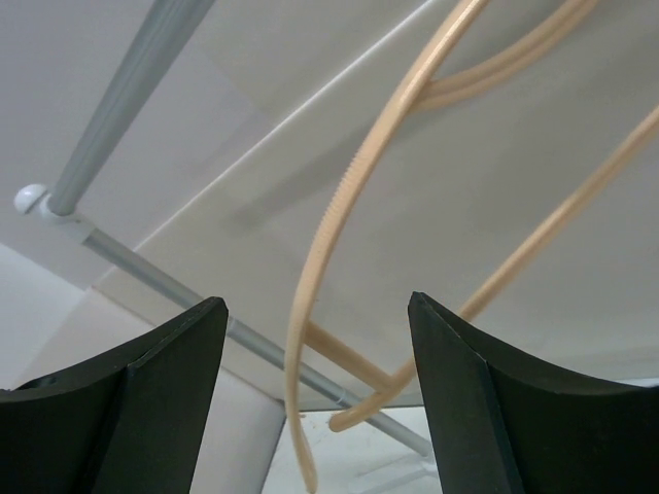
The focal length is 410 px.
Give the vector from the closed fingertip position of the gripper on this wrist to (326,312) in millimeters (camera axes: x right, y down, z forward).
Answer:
(-2, 77, 482)

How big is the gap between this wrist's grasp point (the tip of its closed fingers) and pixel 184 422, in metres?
0.06

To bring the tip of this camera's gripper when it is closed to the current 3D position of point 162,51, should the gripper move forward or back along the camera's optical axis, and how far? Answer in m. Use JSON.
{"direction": "forward", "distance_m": 0.044}

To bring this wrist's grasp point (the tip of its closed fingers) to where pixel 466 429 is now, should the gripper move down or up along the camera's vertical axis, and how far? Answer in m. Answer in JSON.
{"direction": "down", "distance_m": 0.019}

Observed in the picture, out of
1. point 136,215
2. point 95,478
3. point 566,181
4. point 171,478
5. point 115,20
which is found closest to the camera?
point 95,478

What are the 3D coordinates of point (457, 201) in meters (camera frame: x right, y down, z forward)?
(0.121, -0.047, 0.391)

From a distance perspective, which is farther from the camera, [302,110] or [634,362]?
[634,362]

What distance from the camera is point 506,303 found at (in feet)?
1.59

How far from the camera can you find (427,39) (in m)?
0.31

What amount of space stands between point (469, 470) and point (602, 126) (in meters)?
0.31

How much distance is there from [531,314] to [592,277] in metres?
0.09

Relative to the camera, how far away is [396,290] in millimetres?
532

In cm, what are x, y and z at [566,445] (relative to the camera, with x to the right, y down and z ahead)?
(3.1, 2.6, 5.3)

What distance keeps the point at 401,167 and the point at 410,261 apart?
0.443ft

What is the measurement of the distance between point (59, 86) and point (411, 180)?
0.42 meters

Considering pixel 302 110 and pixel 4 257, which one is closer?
pixel 302 110

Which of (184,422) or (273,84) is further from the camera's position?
(273,84)

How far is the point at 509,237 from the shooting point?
1.325 feet

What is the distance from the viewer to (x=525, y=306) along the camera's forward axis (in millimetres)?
477

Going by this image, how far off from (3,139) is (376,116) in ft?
1.77

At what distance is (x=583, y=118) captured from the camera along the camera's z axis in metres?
0.30

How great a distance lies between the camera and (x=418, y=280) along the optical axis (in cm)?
50.3

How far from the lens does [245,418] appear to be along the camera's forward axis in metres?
1.03

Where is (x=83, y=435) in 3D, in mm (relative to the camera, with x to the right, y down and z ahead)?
(-39, 30, 64)

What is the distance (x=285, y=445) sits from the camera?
3.084 feet

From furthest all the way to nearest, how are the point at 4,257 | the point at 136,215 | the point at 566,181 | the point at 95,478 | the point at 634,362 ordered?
the point at 4,257
the point at 136,215
the point at 634,362
the point at 566,181
the point at 95,478

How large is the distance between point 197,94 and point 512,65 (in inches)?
13.66
